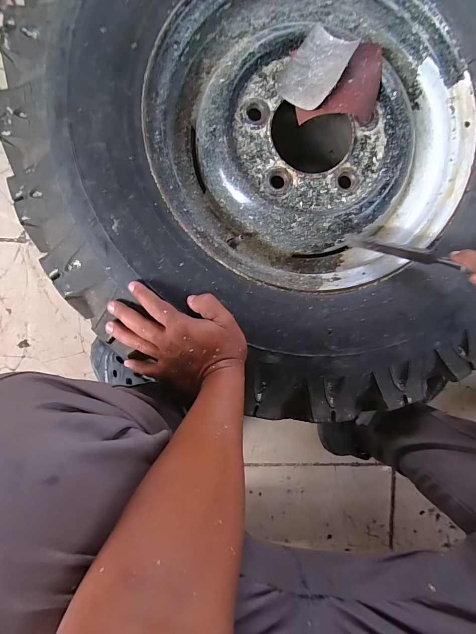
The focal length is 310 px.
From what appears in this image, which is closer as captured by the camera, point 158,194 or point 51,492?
point 51,492

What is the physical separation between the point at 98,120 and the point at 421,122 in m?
0.454

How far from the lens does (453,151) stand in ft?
1.424

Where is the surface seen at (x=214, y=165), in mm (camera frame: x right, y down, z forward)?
(-31, -203, 418)

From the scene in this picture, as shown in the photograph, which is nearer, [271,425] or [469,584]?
[469,584]

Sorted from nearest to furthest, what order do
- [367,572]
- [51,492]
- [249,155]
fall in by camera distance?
[51,492]
[367,572]
[249,155]

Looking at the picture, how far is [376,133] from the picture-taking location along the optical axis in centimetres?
44.2

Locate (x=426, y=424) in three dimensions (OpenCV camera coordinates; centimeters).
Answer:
(26.4, 15.1, 43.7)

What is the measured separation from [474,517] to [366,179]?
16.82 inches

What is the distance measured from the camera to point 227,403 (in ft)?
0.949

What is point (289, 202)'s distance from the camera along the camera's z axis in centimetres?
43.5

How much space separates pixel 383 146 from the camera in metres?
0.441

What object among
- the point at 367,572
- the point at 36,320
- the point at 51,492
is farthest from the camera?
the point at 36,320

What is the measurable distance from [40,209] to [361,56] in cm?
45.4

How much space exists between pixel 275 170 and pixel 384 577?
18.74 inches

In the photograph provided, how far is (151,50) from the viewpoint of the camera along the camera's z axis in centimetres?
38.7

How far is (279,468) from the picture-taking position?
598 millimetres

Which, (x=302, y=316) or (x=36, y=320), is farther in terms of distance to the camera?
(x=36, y=320)

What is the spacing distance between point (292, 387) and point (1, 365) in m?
0.514

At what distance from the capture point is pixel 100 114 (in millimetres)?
360

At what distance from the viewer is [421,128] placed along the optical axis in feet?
1.532

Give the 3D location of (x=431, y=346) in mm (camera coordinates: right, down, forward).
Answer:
(245, 38, 395)

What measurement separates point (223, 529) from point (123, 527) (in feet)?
0.197
